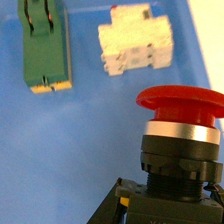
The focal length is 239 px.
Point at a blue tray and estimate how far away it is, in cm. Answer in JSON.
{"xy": [5, 183], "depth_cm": 22.4}
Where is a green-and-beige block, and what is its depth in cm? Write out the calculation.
Position in the image: (44, 40)
Endpoints: (22, 40), (68, 36)
Apparent size = √((68 − 22)² + (40 − 36)²) = 46 px
Real size ≈ 4.8 cm
Depth = focal length × real size / apparent size = 239 × 4.8 / 46 = 24.9 cm
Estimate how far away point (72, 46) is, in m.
0.282
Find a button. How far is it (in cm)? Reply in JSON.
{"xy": [181, 165], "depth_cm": 7.8}
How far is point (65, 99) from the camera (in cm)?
25.8
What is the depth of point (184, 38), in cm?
25.2
